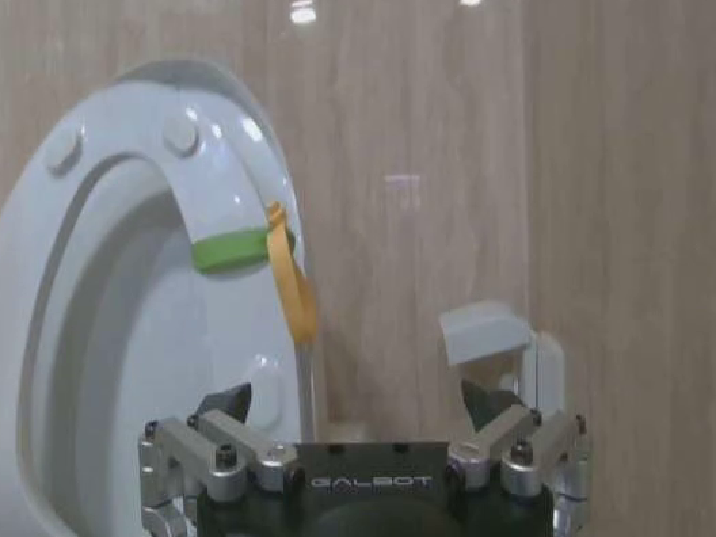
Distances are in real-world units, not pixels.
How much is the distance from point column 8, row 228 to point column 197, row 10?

389 mm

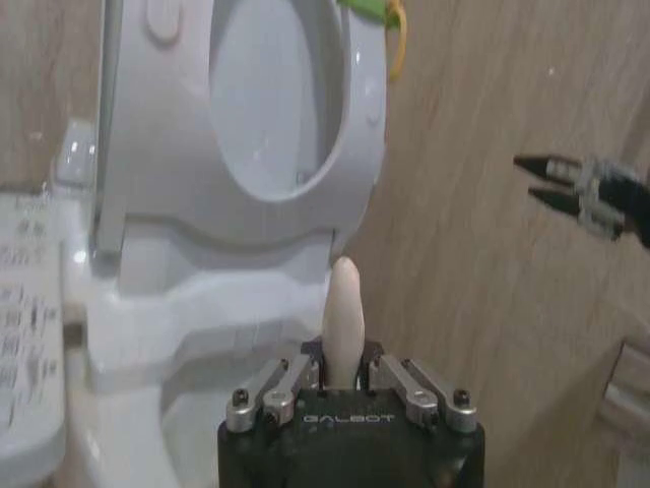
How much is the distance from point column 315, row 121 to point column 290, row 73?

59 mm

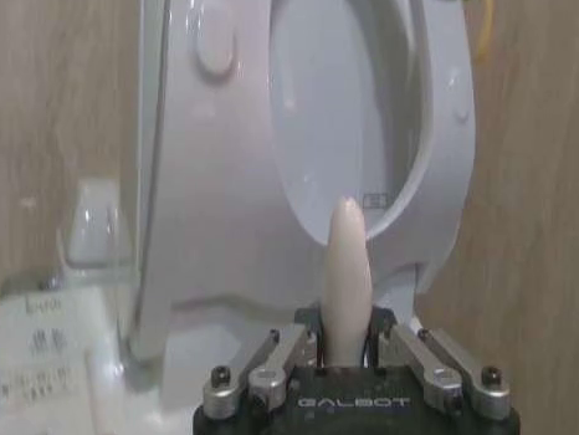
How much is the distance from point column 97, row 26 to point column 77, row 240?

254 mm

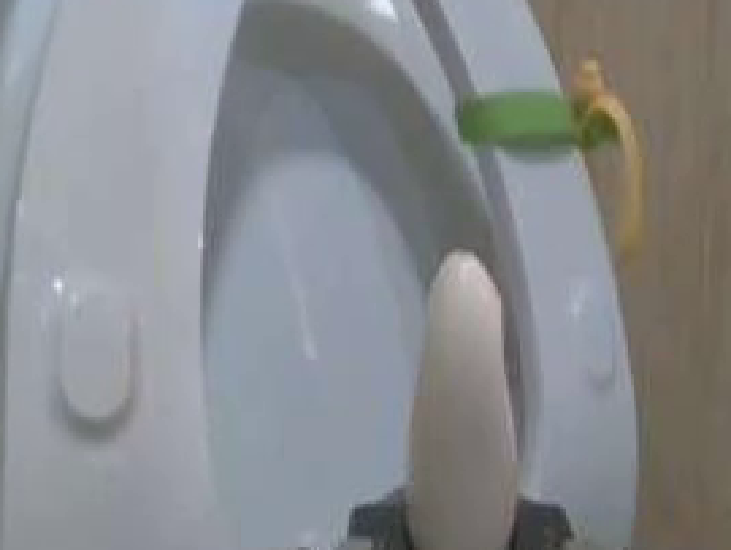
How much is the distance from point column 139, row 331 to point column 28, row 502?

62 mm

